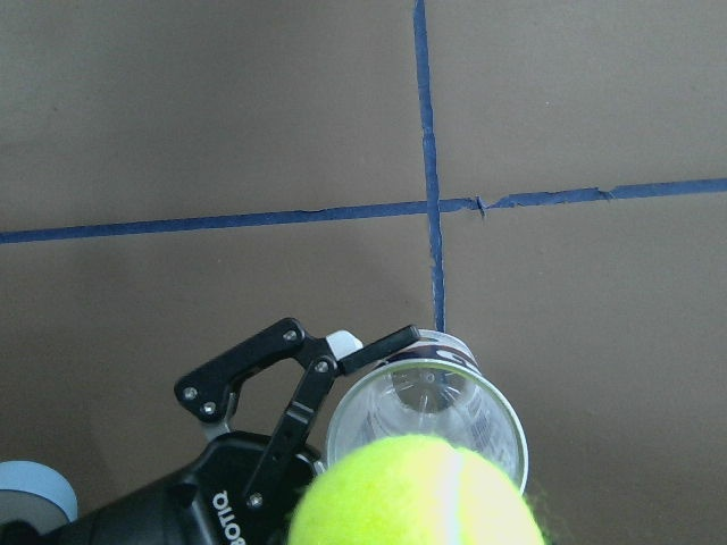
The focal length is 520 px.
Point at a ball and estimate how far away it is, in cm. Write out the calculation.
Pixel: (407, 488)
Edge pixels: (308, 489), (517, 489)
Apparent size = 517 - 308 = 209 px
Physical size: about 6.0 cm
Distance = focal length * physical size / apparent size = 520 * 6.0 / 209 = 14.9 cm
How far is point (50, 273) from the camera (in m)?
0.45
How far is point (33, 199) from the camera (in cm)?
45.9
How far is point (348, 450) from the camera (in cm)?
22.6
